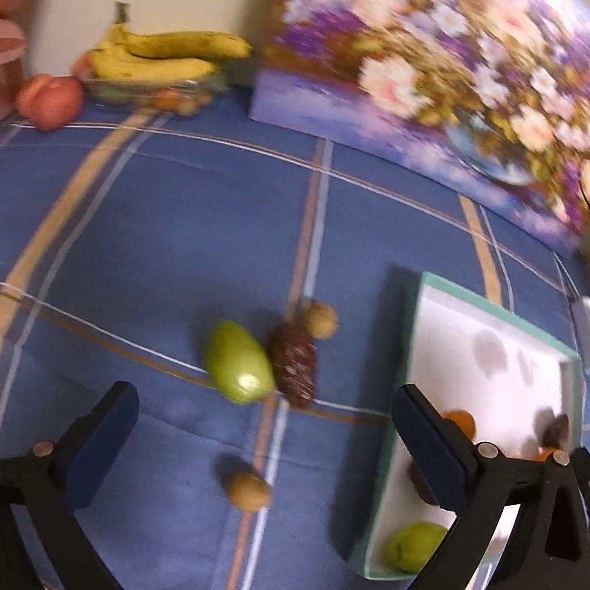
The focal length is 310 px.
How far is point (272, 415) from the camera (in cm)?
18.5
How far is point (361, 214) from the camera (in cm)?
27.2
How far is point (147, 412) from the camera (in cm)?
17.3
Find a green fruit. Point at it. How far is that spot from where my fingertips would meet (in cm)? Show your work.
Where the fingertips would meet: at (261, 373), depth: about 13.1 cm
Green fruit: at (236, 362), depth: about 16.6 cm
Ahead = object depth - fingertip depth = 16.6 - 13.1 = 3.5 cm
Right of the fingertips: about -1.4 cm
Down from the fingertips: about 0.3 cm
Distance = sqrt(ahead^2 + right^2 + down^2) = sqrt(3.5^2 + (-1.4)^2 + 0.3^2) = 3.8 cm
